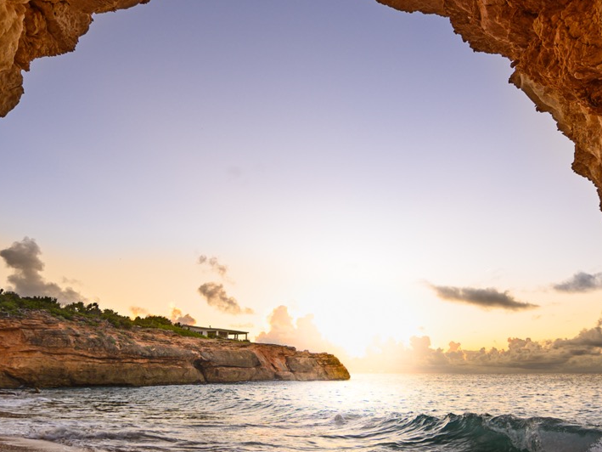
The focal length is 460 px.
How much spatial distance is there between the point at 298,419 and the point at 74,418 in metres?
8.68

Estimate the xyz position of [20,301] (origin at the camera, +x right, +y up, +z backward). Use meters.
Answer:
(-30.64, -8.53, -53.37)

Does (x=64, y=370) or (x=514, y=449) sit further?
(x=64, y=370)

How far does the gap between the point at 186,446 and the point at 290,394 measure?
110ft

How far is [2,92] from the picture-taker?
7.59m

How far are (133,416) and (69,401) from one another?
36.7 ft

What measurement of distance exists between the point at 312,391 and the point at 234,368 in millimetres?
18564

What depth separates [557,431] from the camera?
11997 mm

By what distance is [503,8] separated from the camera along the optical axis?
497cm

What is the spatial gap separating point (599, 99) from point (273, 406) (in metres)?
25.4

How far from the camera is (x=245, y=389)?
167 ft

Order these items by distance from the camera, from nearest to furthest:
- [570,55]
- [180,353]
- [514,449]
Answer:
[570,55]
[514,449]
[180,353]

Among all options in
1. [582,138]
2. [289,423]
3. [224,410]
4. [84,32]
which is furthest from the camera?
[224,410]

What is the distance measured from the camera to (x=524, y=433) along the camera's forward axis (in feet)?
40.4

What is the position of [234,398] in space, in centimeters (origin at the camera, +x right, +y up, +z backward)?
(-487, -1311, -3490)

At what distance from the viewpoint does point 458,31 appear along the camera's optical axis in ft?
26.3

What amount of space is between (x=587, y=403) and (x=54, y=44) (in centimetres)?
3352

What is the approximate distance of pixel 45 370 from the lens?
43273 mm

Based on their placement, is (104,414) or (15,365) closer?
(104,414)

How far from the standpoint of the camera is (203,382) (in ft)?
208

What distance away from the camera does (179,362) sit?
191 ft

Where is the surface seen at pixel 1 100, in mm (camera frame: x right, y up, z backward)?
(-4582, 1897, -7671)

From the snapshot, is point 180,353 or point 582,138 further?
point 180,353
